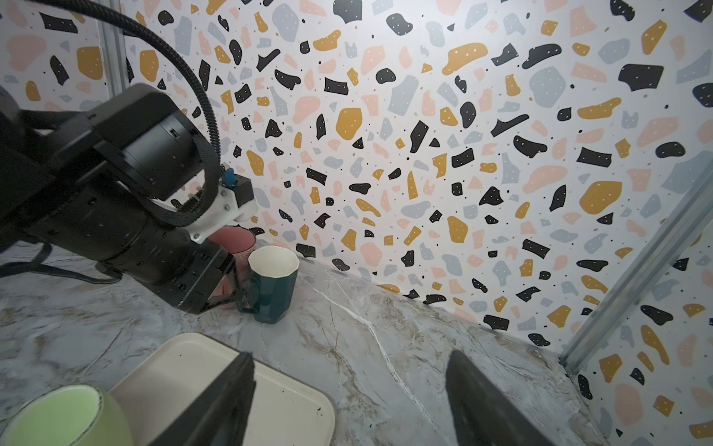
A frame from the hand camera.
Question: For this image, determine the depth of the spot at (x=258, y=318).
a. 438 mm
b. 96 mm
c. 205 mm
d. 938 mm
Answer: a. 438 mm

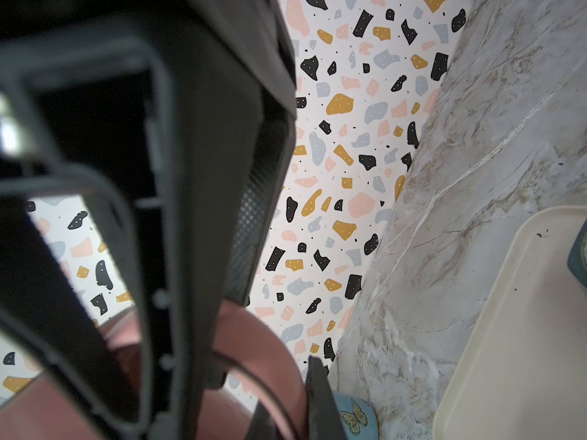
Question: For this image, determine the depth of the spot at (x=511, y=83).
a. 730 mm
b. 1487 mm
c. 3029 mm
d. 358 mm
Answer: d. 358 mm

